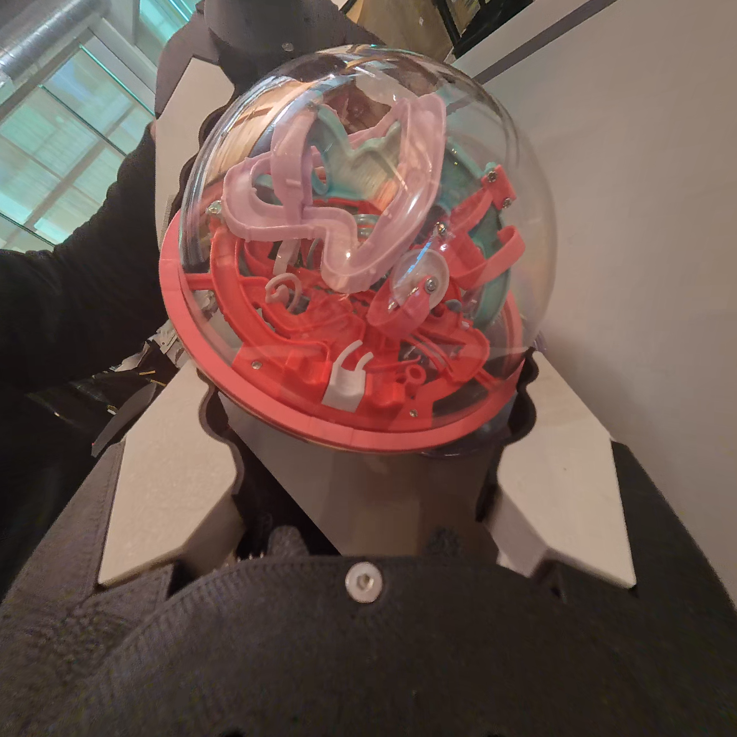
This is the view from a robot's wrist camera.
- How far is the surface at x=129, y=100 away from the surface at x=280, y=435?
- 621.7 cm or so.
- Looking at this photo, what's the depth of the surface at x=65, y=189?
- The depth is 397.8 cm.
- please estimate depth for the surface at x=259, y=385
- Depth: 8.6 cm.
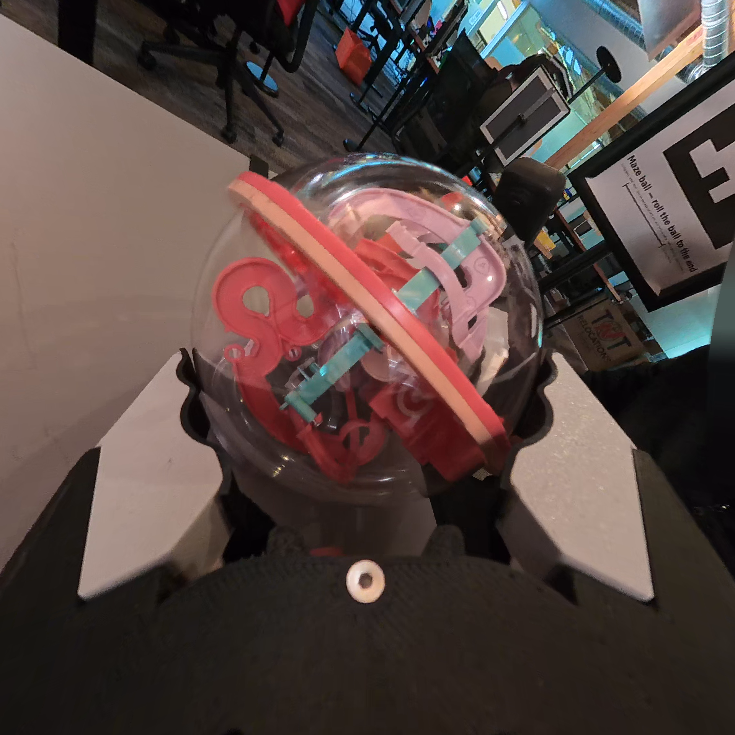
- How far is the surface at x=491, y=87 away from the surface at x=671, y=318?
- 457.1 cm or so.
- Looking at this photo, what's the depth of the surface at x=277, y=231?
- The depth is 8.4 cm.
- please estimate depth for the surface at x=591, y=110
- Depth: 494.0 cm.
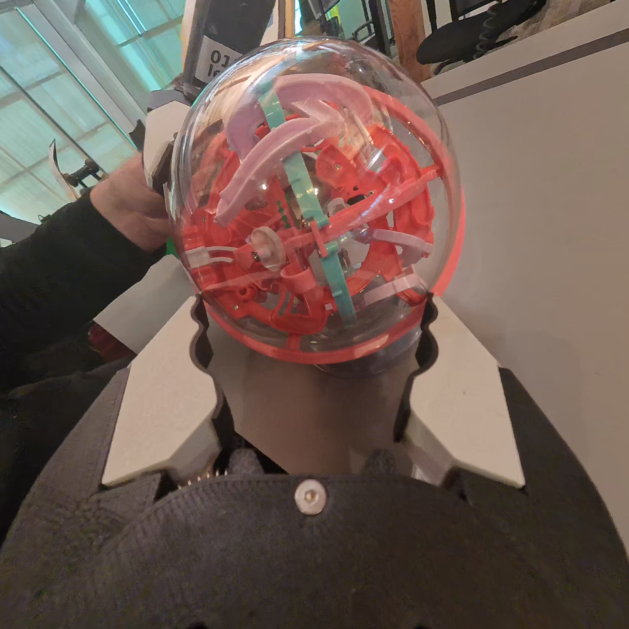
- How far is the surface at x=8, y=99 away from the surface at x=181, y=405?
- 615.0 cm or so.
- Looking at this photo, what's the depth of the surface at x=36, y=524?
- The depth is 4.9 cm.
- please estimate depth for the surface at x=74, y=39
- Depth: 372.3 cm.
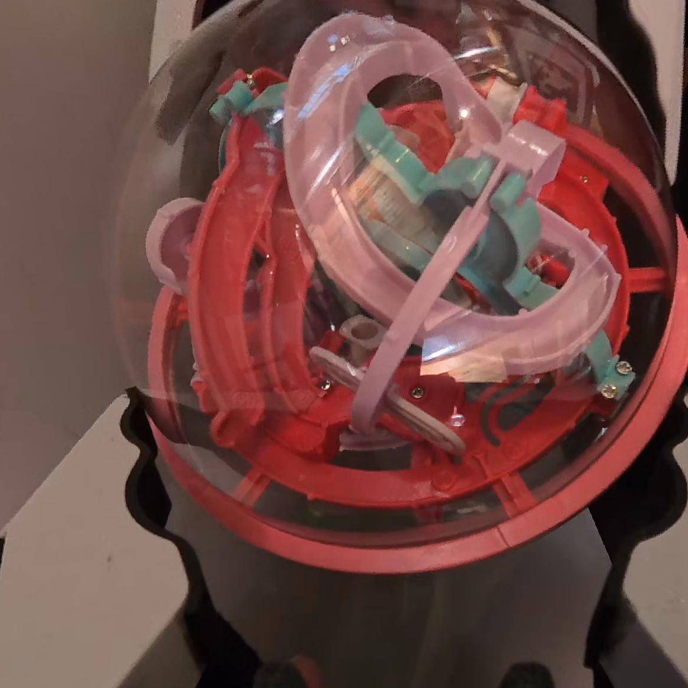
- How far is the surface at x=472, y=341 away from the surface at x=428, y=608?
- 23.2 cm or so.
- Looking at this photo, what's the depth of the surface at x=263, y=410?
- The depth is 10.4 cm.
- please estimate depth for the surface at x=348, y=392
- Depth: 9.9 cm.
